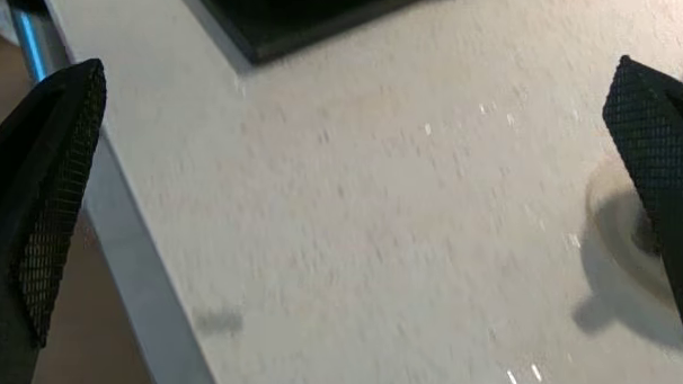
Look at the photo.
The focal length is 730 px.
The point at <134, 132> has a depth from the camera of 17 inches.
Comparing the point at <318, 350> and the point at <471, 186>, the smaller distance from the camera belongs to the point at <318, 350>.
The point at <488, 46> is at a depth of 19 inches.
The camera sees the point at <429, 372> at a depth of 14 inches.
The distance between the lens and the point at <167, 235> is 15 inches.
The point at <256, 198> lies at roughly 16 inches from the camera.
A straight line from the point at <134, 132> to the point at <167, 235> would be 3 inches long.
